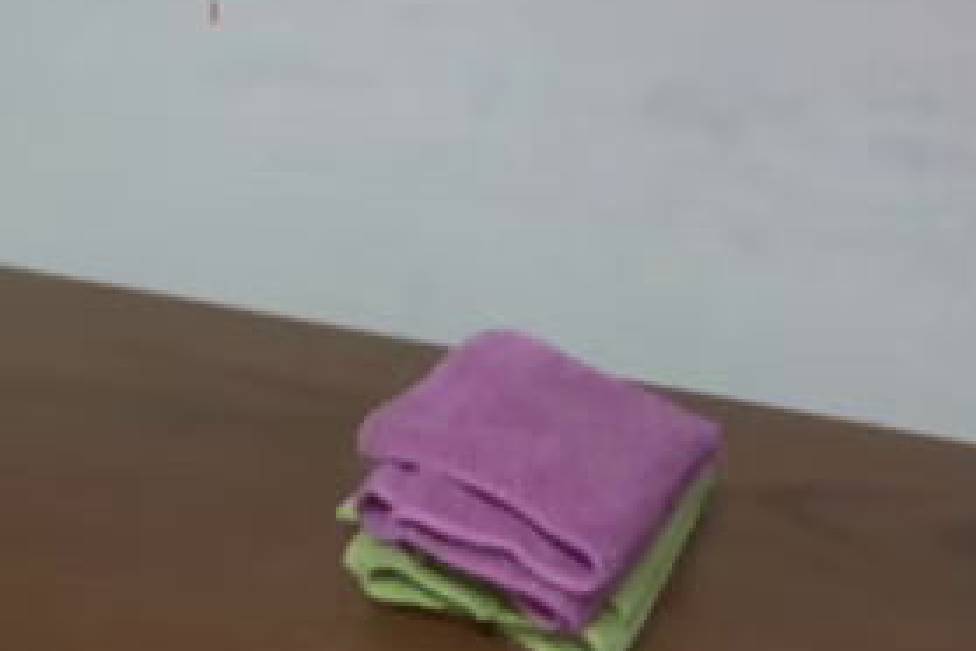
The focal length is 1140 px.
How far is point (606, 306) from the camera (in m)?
0.68
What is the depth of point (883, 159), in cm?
59.3
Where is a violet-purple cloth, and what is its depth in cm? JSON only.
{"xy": [536, 460], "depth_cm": 43.1}
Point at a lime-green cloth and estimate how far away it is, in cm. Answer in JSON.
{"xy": [404, 582], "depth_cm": 45.8}
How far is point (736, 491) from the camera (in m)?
0.56
